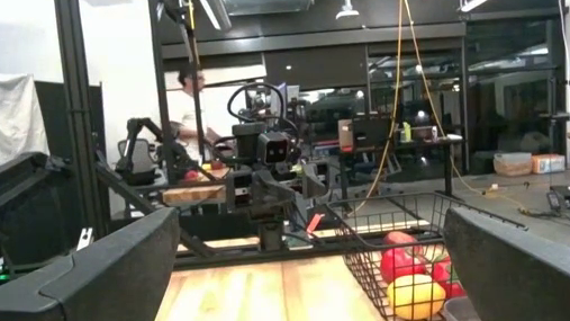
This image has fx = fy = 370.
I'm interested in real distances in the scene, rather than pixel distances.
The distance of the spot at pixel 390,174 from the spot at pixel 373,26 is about 1.9 metres.
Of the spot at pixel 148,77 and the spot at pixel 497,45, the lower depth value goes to the spot at pixel 148,77.
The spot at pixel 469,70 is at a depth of 4.8 metres.
